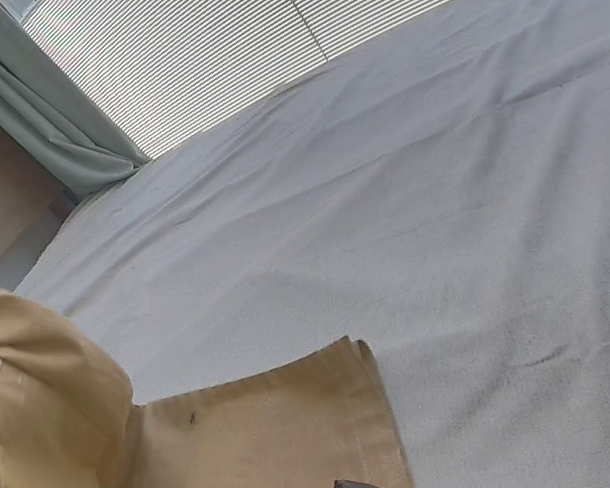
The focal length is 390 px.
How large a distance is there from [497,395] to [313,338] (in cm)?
13.8

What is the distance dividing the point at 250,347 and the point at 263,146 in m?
0.482

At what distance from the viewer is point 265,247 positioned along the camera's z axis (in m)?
0.441

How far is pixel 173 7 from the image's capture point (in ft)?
3.356

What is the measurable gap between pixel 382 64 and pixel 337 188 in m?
0.423

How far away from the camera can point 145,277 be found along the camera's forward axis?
524mm

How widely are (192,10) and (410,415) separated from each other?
1173 mm

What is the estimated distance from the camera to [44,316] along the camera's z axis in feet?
0.518

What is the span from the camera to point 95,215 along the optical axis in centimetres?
99.3

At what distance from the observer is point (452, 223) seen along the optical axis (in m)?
0.334

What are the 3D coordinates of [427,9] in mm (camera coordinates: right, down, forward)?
(386, -652, 1096)

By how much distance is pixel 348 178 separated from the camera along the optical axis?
47.4cm

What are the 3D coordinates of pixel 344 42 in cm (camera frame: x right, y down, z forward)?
(14.0, -57.0, 113.0)

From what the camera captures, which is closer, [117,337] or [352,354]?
[352,354]

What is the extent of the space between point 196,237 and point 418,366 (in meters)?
0.388

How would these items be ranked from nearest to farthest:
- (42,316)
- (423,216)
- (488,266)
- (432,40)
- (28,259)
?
(42,316) < (488,266) < (423,216) < (432,40) < (28,259)

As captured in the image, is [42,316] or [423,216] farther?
[423,216]

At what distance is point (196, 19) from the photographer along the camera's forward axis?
1.047 metres

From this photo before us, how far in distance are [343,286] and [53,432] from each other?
247 mm

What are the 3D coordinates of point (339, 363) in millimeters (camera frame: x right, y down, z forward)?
(24, 72, 246)

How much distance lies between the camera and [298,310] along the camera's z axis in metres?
0.336

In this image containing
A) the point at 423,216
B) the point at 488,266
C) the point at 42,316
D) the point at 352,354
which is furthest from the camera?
the point at 423,216

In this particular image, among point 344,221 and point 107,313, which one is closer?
point 344,221
